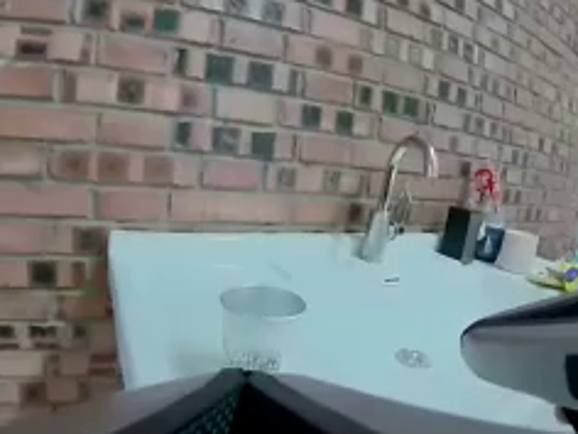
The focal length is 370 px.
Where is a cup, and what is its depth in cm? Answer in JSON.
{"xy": [255, 315], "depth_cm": 28.5}
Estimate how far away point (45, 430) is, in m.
0.07
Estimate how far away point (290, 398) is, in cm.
8.6
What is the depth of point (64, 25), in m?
0.51
